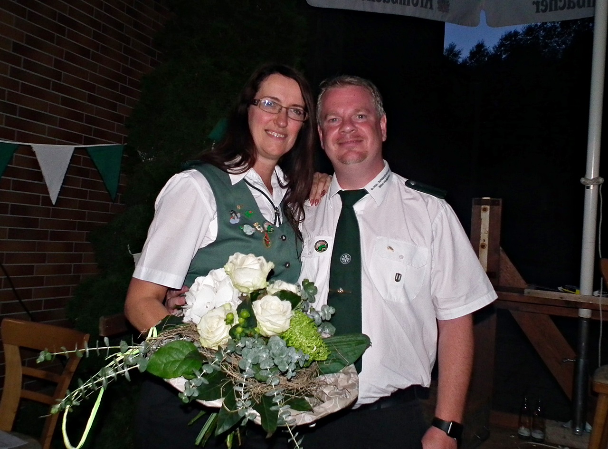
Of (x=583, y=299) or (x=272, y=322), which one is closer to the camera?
(x=272, y=322)

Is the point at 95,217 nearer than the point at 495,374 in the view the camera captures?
Yes

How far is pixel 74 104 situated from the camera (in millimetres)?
3557

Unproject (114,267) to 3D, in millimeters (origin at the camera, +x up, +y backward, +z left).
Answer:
(-275, -3305, 1227)

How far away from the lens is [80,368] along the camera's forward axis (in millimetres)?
3213

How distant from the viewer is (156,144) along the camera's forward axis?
3.37 meters

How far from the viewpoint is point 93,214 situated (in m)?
3.81

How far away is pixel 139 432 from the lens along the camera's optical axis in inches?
62.5

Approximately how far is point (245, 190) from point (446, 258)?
0.72 m

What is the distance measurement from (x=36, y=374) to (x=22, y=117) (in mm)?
1679

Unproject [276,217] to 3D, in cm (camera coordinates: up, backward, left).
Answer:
(2, -179, 10)

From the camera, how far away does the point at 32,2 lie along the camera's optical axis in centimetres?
319

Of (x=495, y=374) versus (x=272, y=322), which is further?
(x=495, y=374)

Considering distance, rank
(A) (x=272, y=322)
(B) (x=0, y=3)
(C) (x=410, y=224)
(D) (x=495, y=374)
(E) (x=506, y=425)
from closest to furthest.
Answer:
(A) (x=272, y=322)
(C) (x=410, y=224)
(B) (x=0, y=3)
(E) (x=506, y=425)
(D) (x=495, y=374)

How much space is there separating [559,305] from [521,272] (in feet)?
10.8

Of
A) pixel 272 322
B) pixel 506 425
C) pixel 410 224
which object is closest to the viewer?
pixel 272 322

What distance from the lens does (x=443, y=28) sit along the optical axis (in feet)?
21.6

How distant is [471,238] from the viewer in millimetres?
3520

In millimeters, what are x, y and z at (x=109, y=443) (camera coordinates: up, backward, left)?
(-1290, -3020, 1149)

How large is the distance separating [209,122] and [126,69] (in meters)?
1.33

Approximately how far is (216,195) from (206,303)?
1.74 ft

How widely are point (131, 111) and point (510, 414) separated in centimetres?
363

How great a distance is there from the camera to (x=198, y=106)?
10.6 ft
